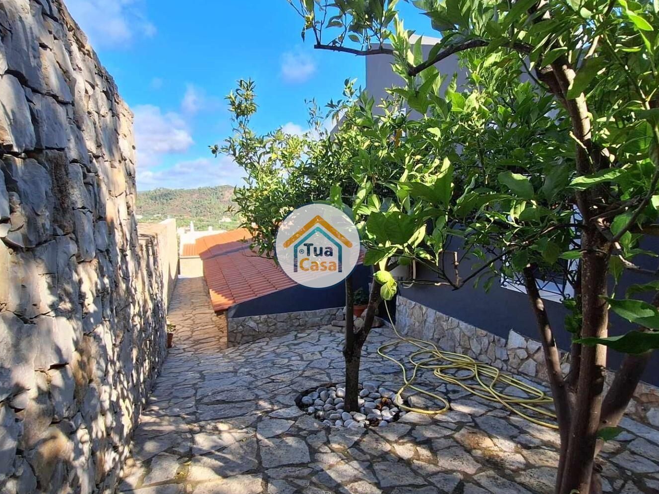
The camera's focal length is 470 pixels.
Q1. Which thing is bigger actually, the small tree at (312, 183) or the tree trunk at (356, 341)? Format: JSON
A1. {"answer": "small tree"}

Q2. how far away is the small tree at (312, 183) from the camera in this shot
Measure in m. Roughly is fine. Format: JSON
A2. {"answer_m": 3.7}

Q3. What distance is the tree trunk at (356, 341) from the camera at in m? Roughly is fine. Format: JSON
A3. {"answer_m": 3.3}

